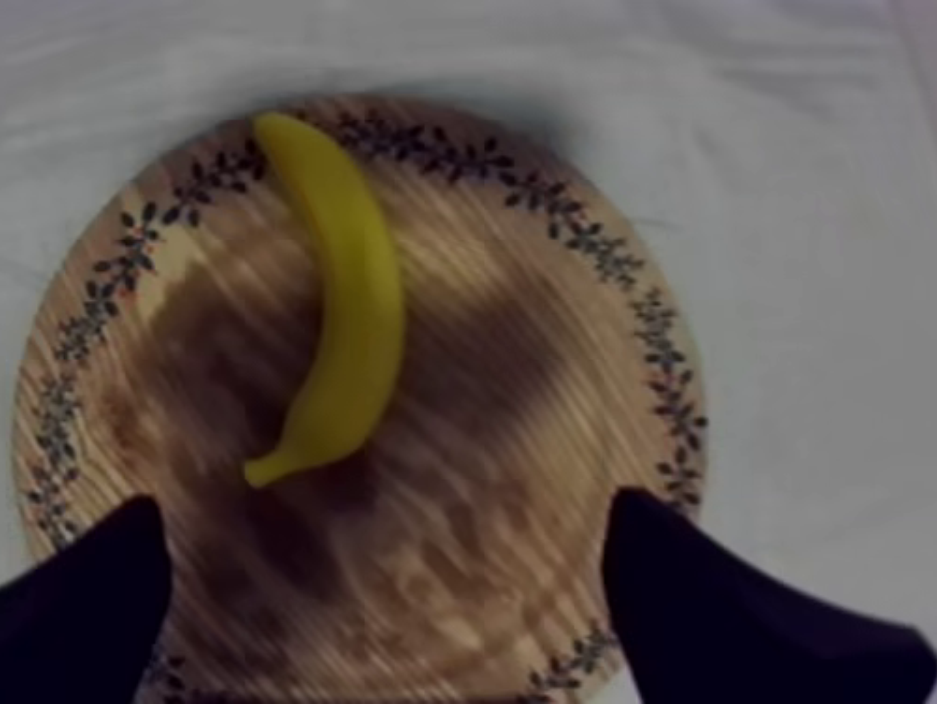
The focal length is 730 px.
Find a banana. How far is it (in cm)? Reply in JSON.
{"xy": [339, 405], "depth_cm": 27.7}
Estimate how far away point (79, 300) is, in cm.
28.0
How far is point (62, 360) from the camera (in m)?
0.279
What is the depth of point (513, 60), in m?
0.313
